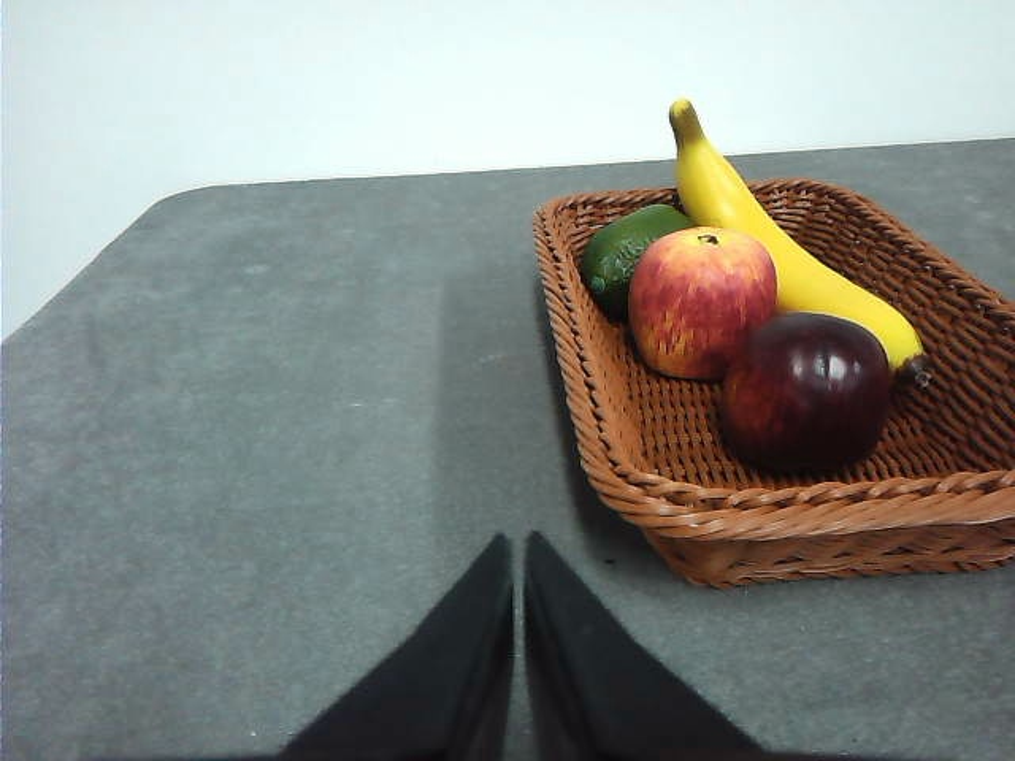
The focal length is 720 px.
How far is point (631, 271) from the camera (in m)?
0.383
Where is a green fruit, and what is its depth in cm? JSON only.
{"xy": [614, 249], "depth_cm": 39.0}
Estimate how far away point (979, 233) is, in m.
0.528
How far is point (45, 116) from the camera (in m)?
0.647
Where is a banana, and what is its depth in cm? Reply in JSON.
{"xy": [717, 198], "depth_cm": 40.0}
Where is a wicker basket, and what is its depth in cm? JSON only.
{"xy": [928, 503], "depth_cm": 20.9}
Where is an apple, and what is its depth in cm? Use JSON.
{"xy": [703, 281], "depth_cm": 32.2}
